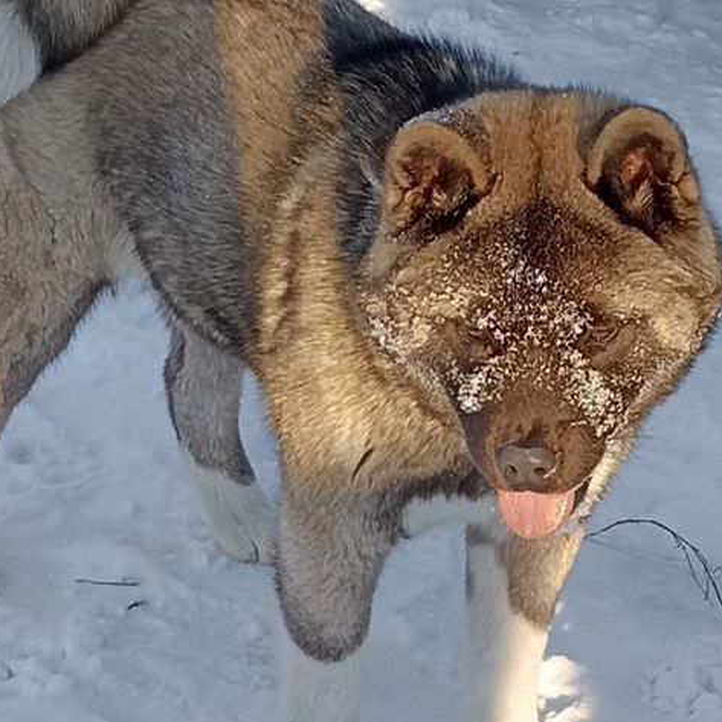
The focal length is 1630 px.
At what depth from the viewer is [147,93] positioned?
10.0 ft

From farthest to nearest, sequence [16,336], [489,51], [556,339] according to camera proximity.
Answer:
[489,51]
[16,336]
[556,339]

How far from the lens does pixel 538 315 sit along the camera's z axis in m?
2.18

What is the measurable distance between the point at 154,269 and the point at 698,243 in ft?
3.98

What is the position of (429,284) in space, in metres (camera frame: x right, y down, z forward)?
(0.10, -0.11, 2.28)

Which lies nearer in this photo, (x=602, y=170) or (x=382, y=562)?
(x=602, y=170)

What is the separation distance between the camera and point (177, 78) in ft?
10.0

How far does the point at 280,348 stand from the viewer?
2.76 meters

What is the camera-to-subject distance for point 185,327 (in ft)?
11.2

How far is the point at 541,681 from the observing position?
314 cm

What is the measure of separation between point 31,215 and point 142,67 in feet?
1.16

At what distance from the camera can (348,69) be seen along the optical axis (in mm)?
2906

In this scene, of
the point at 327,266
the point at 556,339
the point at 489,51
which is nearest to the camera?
the point at 556,339

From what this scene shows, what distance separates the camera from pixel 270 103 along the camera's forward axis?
2959 mm

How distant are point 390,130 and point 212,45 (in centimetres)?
48

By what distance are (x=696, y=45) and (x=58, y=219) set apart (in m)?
3.56

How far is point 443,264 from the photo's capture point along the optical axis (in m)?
2.26

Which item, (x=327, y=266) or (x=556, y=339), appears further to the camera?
(x=327, y=266)

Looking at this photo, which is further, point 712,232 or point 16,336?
point 16,336

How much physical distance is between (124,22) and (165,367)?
876 mm

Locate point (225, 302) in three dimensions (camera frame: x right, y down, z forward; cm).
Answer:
(-25, -11, 300)

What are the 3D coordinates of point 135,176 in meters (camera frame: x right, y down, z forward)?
(-0.42, -0.35, 3.08)

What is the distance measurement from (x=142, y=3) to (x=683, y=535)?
1.62m
